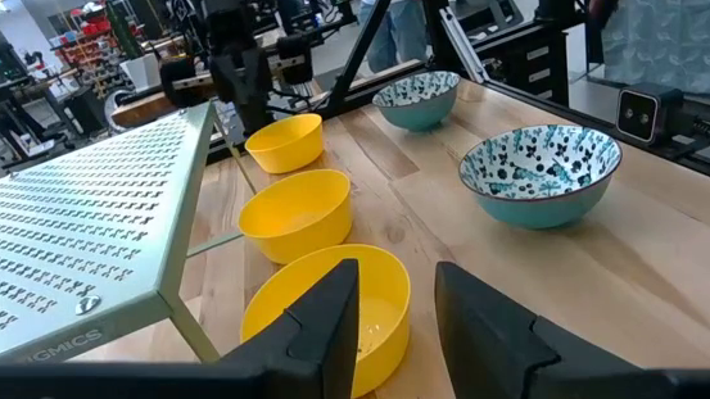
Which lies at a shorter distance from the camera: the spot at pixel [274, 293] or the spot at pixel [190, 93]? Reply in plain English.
Of the spot at pixel [274, 293] and the spot at pixel [190, 93], the shallower in depth is the spot at pixel [274, 293].
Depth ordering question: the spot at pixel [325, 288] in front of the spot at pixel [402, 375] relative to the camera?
yes
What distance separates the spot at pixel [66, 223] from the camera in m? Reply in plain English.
Looking through the camera, the spot at pixel [66, 223] is about 0.254 metres away.
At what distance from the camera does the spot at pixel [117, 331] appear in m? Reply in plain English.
In camera coordinates, the spot at pixel [117, 331] has a depth of 0.158 metres.
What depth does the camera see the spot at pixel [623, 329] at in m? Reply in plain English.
The estimated depth of the spot at pixel [623, 329] from the camera is 0.252 metres.
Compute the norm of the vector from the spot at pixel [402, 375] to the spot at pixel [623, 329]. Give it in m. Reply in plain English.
As the crow flies, the spot at pixel [402, 375] to the spot at pixel [623, 329] is 0.143 metres.
